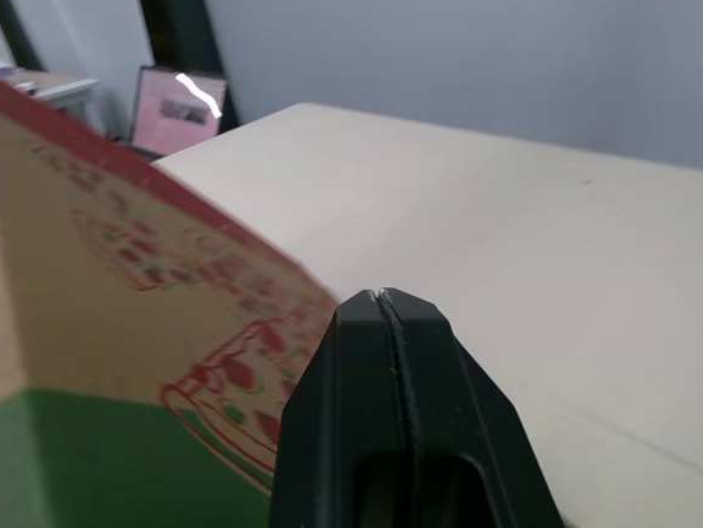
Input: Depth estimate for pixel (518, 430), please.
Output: 0.064 m
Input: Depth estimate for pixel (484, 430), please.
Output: 0.062 m
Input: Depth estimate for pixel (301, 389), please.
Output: 0.069 m
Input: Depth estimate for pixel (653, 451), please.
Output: 0.272 m
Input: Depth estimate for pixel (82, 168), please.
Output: 0.150 m
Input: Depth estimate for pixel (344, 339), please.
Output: 0.071 m
